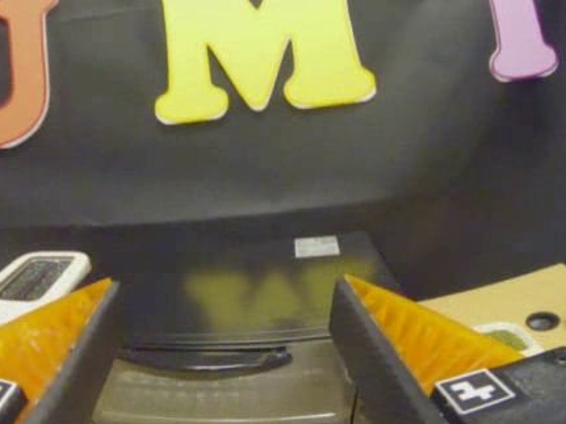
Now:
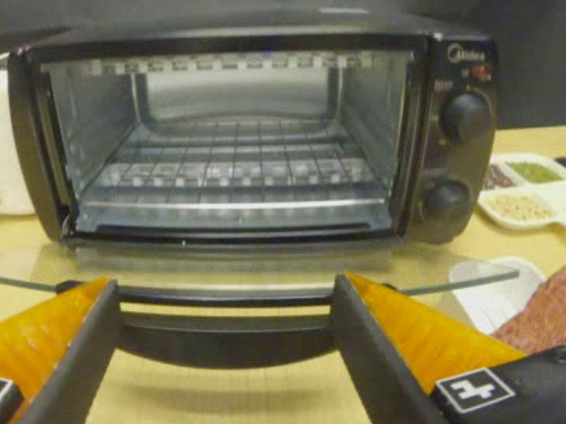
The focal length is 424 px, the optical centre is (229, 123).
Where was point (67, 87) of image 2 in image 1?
hidden
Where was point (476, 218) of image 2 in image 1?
hidden
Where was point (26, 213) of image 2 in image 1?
hidden
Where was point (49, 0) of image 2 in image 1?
[55, 198]
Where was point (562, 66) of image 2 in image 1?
[558, 200]
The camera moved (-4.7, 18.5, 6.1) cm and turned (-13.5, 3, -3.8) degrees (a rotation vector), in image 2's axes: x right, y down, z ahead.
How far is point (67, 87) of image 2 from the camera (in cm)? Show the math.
In image 1: hidden, so can't triangulate
Depth ≈ 30.5 cm
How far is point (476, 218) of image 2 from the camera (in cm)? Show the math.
In image 1: hidden, so can't triangulate
Depth ≈ 34.9 cm
